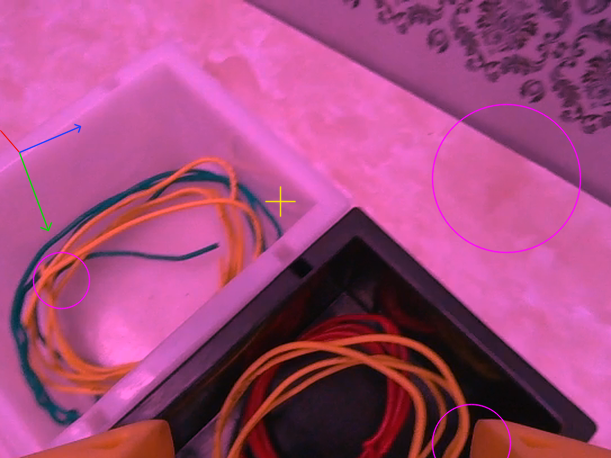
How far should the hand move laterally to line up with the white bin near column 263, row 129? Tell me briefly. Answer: Close to 0.025 metres to the left.
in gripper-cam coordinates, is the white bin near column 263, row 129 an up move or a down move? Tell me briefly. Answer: Head up to aim at the white bin near column 263, row 129.
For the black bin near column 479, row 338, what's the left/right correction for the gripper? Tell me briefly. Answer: Maybe 0.060 metres to the right.
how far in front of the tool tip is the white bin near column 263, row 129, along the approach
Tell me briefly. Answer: Still 0.141 metres.
